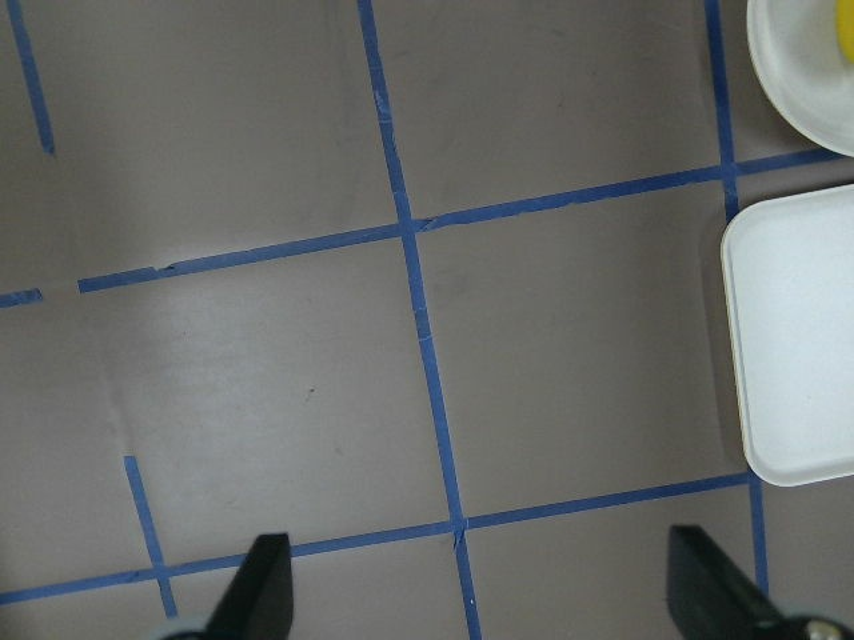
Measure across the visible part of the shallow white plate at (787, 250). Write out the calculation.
Actual size ≈ 22.1 cm
Edges: (787, 198), (787, 484)
Apparent size = 484 - 198 = 286 px
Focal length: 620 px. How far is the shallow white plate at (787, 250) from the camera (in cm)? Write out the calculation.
Depth = focal length * actual size / apparent size = 620 * 22.1 / 286 = 47.9 cm
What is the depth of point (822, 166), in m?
0.447
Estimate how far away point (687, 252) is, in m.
0.458
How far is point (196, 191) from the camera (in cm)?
45.2
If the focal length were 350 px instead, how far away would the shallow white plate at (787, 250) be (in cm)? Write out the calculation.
Depth = focal length * actual size / apparent size = 350 * 22.1 / 286 = 27.0 cm
